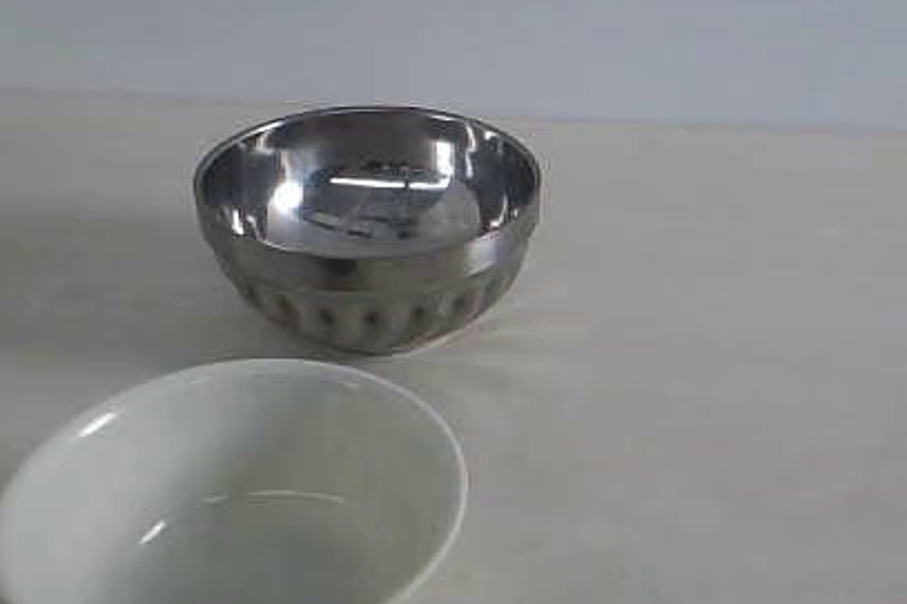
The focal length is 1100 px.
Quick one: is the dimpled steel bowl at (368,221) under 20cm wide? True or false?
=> True.
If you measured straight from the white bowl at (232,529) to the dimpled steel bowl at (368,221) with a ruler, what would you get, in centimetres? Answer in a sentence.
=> I get 17cm.
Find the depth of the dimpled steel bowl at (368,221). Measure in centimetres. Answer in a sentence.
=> The camera is 48cm from the dimpled steel bowl at (368,221).
